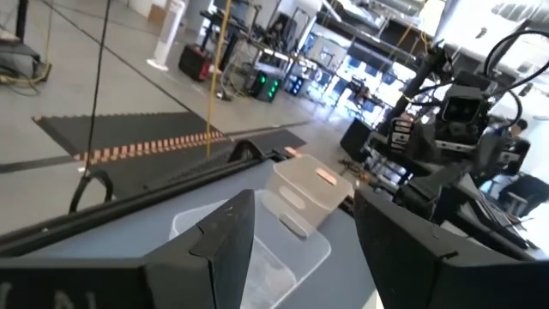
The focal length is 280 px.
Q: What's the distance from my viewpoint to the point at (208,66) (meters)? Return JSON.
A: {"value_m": 3.919}
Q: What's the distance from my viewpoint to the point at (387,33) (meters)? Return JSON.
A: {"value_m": 4.446}
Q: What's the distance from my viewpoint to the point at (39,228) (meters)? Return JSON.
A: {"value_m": 0.284}
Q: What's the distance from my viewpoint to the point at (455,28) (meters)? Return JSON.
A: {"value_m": 3.674}
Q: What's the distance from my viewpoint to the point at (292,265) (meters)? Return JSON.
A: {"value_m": 0.428}
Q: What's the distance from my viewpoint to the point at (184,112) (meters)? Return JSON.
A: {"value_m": 2.847}
